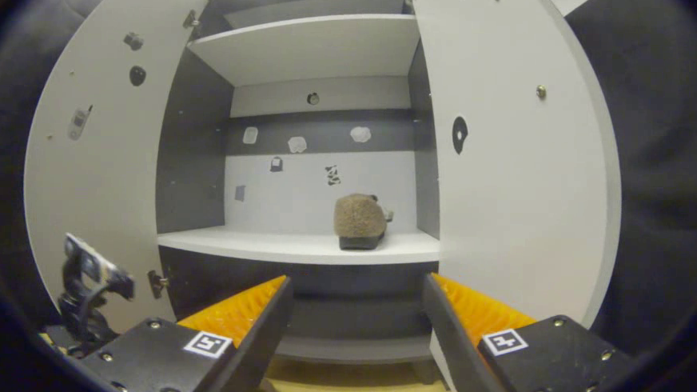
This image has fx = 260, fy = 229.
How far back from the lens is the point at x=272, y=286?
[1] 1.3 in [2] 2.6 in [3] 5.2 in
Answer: 3
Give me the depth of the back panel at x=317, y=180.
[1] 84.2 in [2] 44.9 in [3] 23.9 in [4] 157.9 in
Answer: 3
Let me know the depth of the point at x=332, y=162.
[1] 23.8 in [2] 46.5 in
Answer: 1
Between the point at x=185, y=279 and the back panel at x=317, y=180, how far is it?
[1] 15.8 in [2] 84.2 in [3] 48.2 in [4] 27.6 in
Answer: 1
